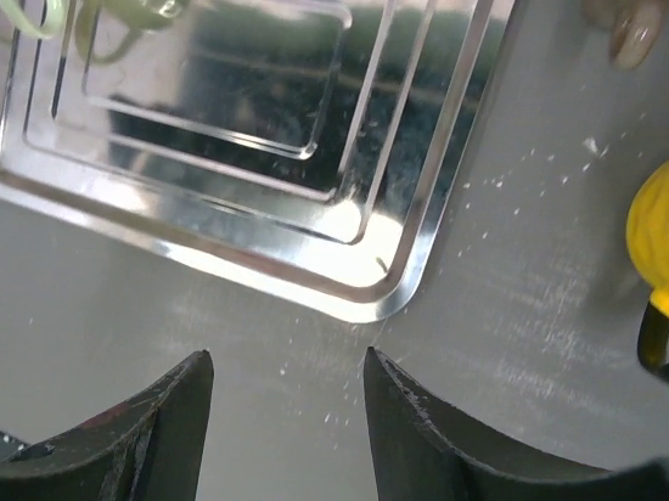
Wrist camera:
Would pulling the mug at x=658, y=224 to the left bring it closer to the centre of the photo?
yes

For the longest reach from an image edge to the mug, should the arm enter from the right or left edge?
left

